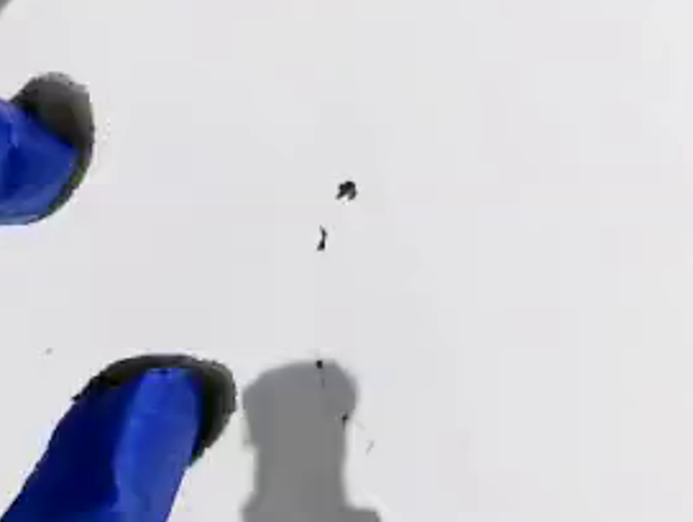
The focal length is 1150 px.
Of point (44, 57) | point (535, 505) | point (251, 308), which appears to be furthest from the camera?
point (44, 57)

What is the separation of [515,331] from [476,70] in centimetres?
4.3

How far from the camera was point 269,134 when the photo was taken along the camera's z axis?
0.632ft

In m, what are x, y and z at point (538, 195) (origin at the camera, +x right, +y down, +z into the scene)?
(0.026, -0.009, 0.159)

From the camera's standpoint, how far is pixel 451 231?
16.4 cm

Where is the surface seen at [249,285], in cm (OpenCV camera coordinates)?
(-1.5, 0.4, 18.2)

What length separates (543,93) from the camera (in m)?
0.165

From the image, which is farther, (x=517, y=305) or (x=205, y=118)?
(x=205, y=118)

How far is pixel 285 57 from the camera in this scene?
197mm

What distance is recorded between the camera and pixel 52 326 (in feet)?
0.672

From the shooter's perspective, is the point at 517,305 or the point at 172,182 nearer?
the point at 517,305

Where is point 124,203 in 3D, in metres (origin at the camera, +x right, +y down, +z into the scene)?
(-0.040, -0.010, 0.207)

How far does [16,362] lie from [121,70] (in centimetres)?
5.9

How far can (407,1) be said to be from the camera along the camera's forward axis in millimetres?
186

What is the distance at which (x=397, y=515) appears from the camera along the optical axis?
0.498 feet

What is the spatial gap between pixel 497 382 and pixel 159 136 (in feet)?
0.286

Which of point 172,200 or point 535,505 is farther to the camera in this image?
point 172,200

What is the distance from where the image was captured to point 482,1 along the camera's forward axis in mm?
178

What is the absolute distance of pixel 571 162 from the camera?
158mm

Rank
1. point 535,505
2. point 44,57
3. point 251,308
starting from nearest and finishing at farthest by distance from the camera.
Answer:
point 535,505 → point 251,308 → point 44,57
